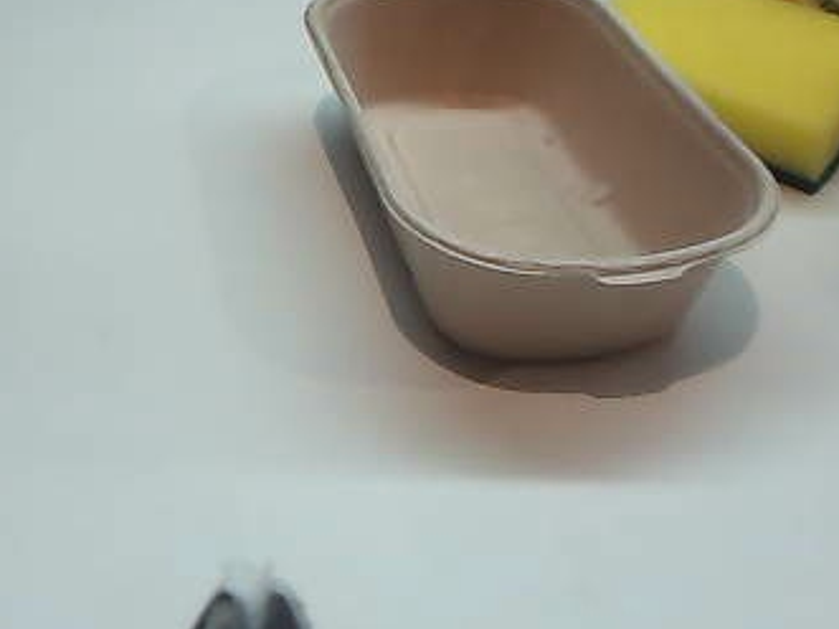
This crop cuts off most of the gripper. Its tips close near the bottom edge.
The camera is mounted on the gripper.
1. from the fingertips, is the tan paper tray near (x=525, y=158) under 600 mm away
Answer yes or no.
Yes
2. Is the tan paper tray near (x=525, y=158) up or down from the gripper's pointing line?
Down
